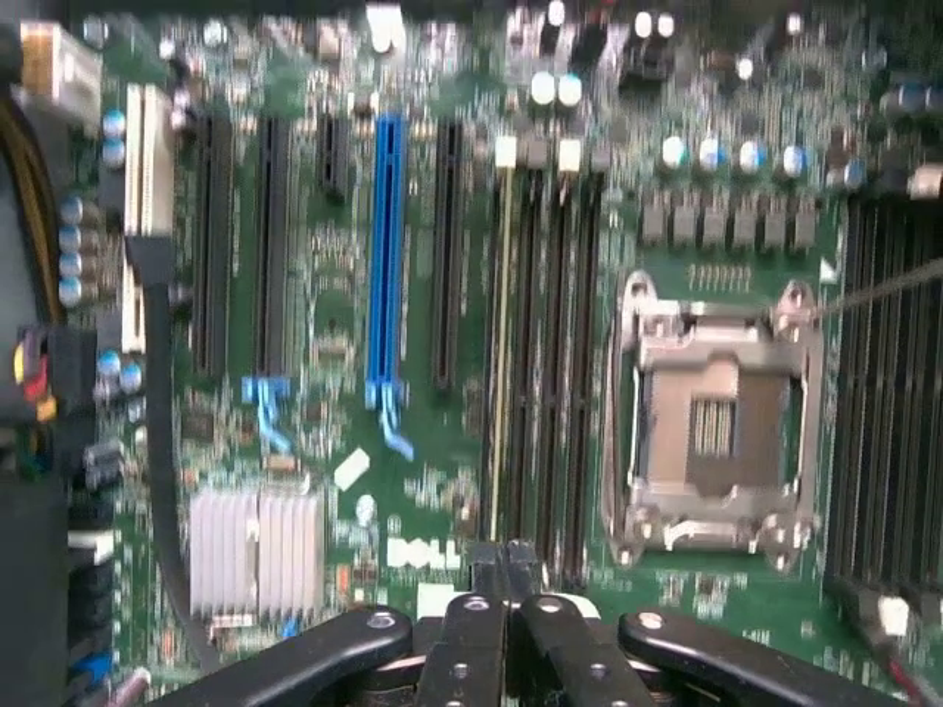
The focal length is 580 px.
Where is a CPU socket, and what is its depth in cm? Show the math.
Position in the image: (725, 383)
Edges: (710, 550), (718, 304)
Size in pixels = √((718 - 710)² + (550 - 304)²) = 246 px
True size ≈ 8.7 cm
Distance = focal length × true size / size in pixels = 580 × 8.7 / 246 = 20.5 cm
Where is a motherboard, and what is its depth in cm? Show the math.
Position in the image: (512, 264)
Edges: (99, 350), (843, 344)
Size in pixels = √((843 - 99)² + (350 - 344)²) = 744 px
True size ≈ 26.4 cm
Distance = focal length × true size / size in pixels = 580 × 26.4 / 744 = 20.6 cm
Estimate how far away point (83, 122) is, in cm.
19.8
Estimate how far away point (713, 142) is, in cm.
19.8
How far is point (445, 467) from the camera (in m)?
0.207
